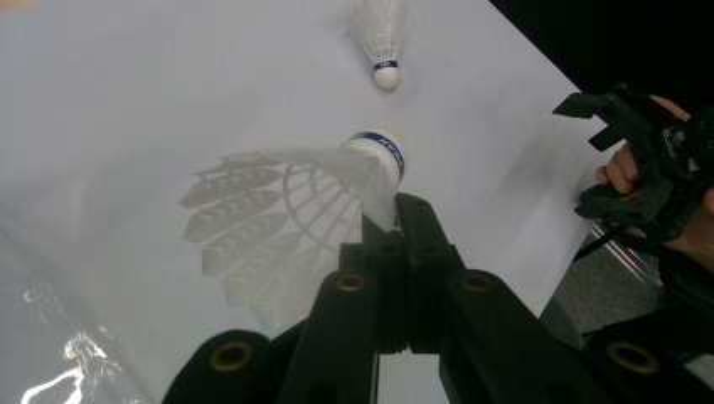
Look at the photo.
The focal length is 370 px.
Tell me the distance from the viewpoint to point (666, 233).
A) 5.1 inches
B) 7.5 inches
C) 11.0 inches
Answer: C
Say which is more distant from the camera: point (452, 318) or point (335, 53).
A) point (452, 318)
B) point (335, 53)
Answer: B
Point (455, 159) closer than point (192, 342)?
A) Yes
B) No
Answer: B
What is the Euclidean distance between point (666, 233) and point (335, 53)?
A) 13.0 inches
B) 5.5 inches
C) 3.6 inches
D) 8.5 inches
Answer: A
Tell me the distance from the viewpoint to point (413, 130).
A) 8.3 inches
B) 4.7 inches
C) 14.8 inches
Answer: C
